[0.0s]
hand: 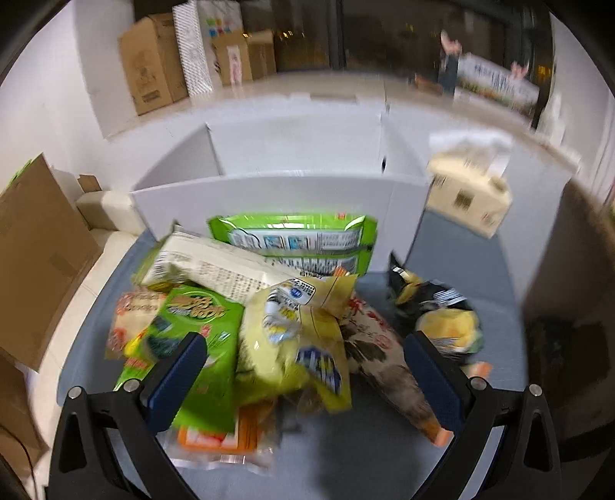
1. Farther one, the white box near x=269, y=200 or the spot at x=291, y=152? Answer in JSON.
{"result": "spot at x=291, y=152"}
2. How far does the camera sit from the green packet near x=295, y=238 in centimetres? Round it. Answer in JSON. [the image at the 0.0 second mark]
{"result_cm": 21}
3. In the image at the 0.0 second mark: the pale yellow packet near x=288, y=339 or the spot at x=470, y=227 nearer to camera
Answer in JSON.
{"result": "pale yellow packet near x=288, y=339"}
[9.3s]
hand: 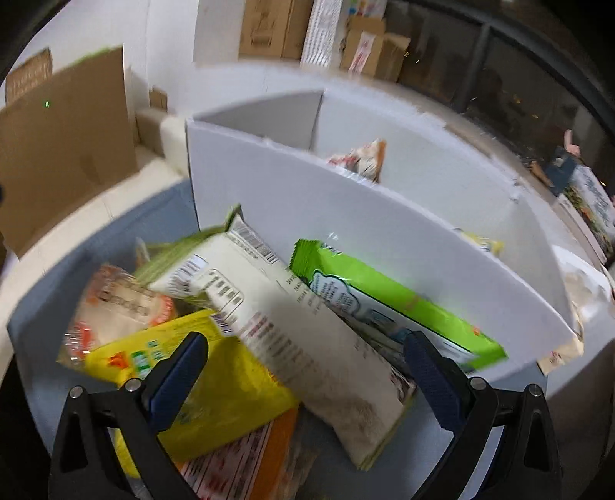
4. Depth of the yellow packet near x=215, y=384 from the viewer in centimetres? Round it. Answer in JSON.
{"result_cm": 11}
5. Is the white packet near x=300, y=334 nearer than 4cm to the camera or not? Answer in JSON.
{"result": false}
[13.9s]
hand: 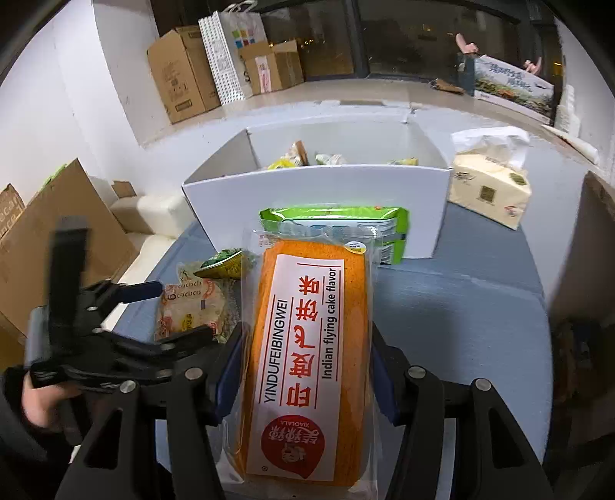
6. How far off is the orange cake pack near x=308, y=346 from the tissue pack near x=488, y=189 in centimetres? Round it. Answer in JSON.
{"result_cm": 34}
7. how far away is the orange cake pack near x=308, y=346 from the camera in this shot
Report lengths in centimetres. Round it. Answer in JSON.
{"result_cm": 9}
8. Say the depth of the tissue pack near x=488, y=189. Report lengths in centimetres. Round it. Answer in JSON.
{"result_cm": 25}
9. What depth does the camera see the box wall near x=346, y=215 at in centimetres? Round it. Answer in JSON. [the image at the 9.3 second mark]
{"result_cm": 11}
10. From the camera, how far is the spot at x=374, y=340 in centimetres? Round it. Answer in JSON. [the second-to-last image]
{"result_cm": 14}
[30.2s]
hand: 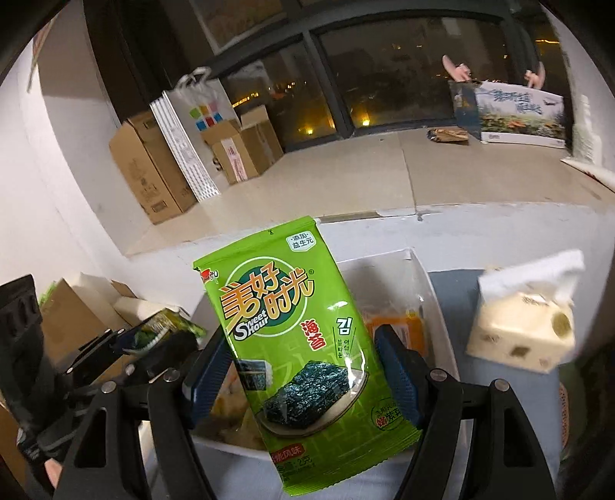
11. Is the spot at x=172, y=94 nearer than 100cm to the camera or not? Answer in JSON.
{"result": true}
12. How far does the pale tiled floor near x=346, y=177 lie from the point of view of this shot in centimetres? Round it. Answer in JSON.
{"result_cm": 44}
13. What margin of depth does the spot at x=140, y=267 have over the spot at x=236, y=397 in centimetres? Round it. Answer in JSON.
{"result_cm": 47}
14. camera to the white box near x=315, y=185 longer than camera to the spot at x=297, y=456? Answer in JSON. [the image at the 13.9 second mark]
{"result": true}
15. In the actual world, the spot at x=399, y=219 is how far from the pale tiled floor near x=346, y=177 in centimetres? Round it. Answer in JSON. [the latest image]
{"result_cm": 18}
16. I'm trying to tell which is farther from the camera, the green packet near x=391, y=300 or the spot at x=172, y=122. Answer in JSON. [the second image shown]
{"result": "spot at x=172, y=122"}
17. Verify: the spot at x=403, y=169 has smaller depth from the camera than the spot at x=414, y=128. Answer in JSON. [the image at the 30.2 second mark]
{"result": true}
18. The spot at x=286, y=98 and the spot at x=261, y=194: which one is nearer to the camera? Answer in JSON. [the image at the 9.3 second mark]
{"result": "spot at x=261, y=194"}
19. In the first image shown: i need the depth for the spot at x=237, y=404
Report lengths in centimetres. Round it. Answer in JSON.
{"result_cm": 12}
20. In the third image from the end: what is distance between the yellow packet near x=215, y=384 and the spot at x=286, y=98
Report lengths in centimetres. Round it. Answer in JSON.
{"result_cm": 24}
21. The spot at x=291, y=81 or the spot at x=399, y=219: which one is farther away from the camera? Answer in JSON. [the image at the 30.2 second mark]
{"result": "spot at x=291, y=81"}
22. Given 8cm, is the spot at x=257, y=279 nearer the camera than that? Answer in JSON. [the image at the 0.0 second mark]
{"result": false}
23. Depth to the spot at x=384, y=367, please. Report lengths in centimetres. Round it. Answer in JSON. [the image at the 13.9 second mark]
{"result_cm": 8}
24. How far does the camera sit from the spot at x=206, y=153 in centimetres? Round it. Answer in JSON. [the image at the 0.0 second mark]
{"result_cm": 34}
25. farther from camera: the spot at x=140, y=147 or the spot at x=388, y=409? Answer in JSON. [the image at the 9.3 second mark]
{"result": "spot at x=140, y=147"}
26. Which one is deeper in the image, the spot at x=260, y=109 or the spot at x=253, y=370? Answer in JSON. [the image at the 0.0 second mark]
{"result": "spot at x=260, y=109"}
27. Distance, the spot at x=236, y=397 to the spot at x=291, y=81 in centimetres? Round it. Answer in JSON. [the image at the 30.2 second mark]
{"result_cm": 90}
